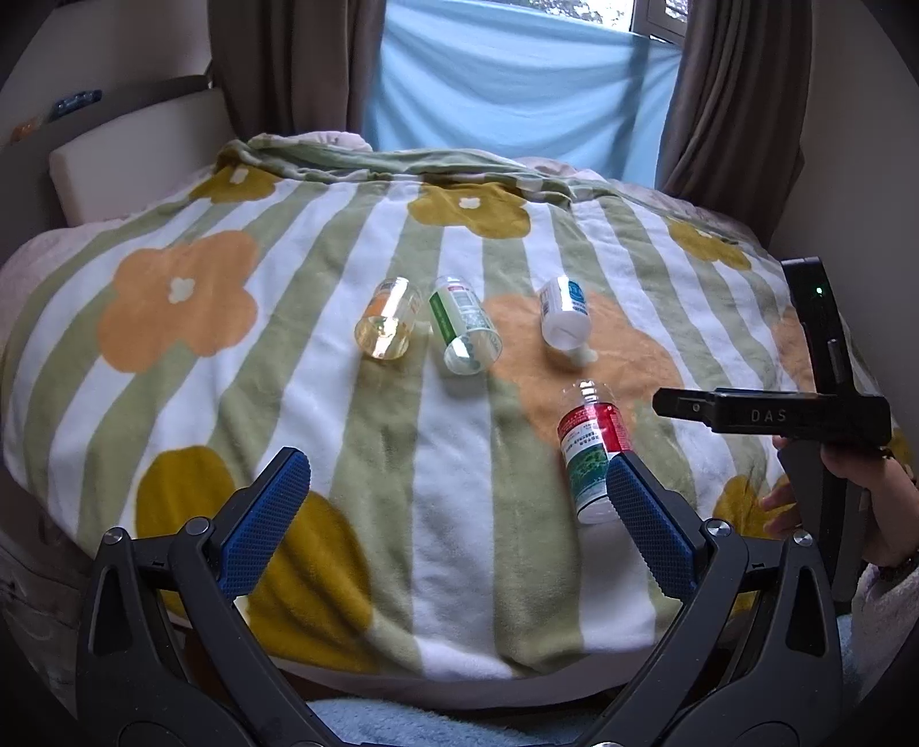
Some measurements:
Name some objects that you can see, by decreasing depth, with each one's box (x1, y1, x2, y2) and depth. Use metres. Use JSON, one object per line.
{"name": "light blue cloth", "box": [365, 0, 681, 187], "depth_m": 0.946}
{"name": "white bottle", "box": [539, 275, 592, 353], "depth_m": 0.405}
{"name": "clear yellow bottle", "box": [354, 277, 421, 360], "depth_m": 0.373}
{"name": "white bottle", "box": [428, 276, 503, 375], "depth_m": 0.356}
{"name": "striped floral blanket", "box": [2, 136, 812, 707], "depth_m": 0.250}

